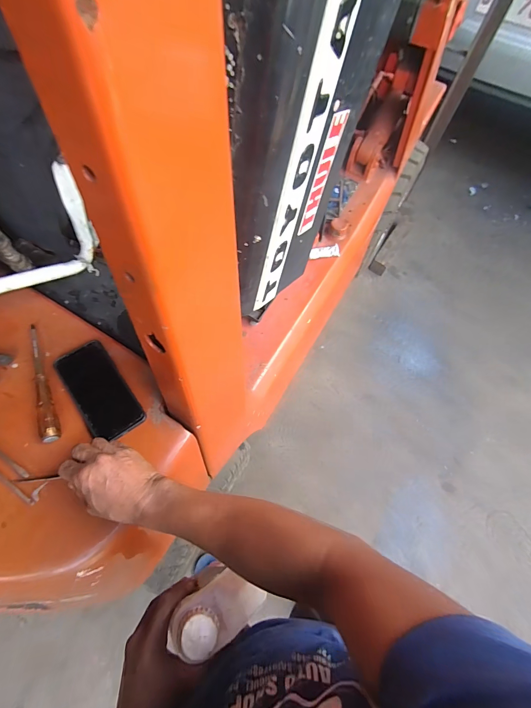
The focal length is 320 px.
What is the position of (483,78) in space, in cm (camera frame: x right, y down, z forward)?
(114.6, -144.7, 168.3)

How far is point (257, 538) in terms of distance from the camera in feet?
1.100

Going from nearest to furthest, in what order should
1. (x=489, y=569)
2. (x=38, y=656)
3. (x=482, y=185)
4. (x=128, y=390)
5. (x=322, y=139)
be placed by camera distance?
(x=322, y=139) → (x=128, y=390) → (x=38, y=656) → (x=489, y=569) → (x=482, y=185)

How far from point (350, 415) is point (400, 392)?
0.845ft

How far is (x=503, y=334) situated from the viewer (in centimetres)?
158.2

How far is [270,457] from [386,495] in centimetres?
49.3

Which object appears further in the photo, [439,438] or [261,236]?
[439,438]

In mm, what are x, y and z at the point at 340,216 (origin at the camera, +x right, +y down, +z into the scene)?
(258, -476, 1102)

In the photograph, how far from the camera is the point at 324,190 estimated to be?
563 mm

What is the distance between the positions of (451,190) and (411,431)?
1617 mm

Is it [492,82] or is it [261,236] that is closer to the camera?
[261,236]

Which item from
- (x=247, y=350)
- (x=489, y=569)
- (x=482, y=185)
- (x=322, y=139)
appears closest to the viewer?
(x=322, y=139)

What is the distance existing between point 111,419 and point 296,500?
102.6 cm

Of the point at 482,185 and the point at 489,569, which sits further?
the point at 482,185

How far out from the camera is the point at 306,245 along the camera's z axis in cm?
64.7

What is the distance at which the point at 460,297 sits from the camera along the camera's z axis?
165.2cm

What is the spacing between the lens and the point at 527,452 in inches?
54.70

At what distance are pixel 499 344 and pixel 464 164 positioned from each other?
121.4cm

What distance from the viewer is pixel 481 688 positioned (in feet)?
0.578

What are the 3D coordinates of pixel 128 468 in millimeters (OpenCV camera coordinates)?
(-176, 146, 408)

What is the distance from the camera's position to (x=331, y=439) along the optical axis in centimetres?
138.6

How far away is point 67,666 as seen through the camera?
3.340ft

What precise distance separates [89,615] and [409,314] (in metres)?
1.792
